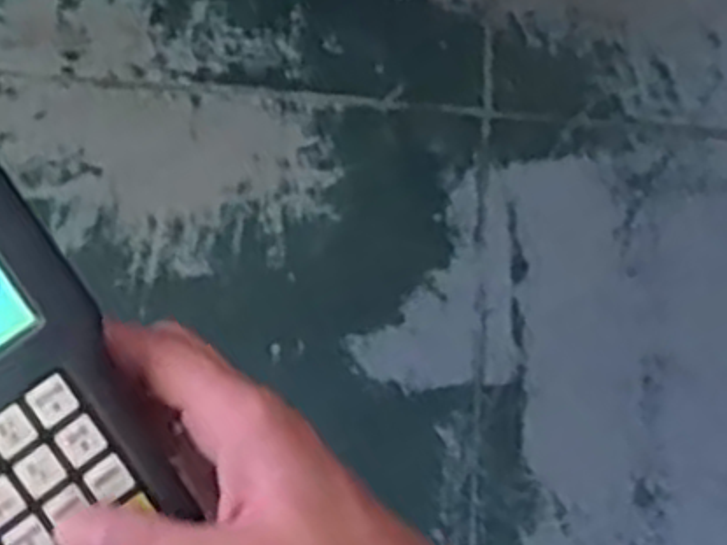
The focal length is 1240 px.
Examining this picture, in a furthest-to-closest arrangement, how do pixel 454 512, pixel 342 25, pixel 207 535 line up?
1. pixel 342 25
2. pixel 454 512
3. pixel 207 535

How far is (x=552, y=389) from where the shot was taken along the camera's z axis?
1.587 m

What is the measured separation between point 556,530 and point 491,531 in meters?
0.080

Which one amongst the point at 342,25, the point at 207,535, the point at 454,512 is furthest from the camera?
the point at 342,25

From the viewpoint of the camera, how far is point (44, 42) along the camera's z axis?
1629mm

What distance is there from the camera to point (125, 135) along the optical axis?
1606 mm

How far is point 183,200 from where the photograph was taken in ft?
5.332

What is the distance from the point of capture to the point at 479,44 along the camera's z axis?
1738 millimetres

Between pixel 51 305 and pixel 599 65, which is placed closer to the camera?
pixel 51 305

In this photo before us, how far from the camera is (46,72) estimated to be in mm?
1619

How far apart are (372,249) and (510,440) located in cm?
29.8

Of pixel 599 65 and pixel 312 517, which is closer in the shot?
pixel 312 517

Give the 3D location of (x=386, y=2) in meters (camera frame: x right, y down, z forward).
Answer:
(0.026, -0.364, 1.739)

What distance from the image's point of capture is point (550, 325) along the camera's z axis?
5.284ft

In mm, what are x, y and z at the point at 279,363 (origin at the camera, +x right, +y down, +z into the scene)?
(-108, 116, 1576)

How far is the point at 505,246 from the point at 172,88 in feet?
1.563

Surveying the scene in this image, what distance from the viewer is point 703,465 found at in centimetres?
158.5

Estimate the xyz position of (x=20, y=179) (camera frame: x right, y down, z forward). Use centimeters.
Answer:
(-44.6, -12.2, 158.0)

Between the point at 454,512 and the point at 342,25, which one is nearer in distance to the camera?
the point at 454,512

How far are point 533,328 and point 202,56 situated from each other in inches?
22.04

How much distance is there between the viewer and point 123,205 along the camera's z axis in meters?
1.606

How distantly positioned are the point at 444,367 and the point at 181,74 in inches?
20.50

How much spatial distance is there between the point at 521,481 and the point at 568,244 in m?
0.315
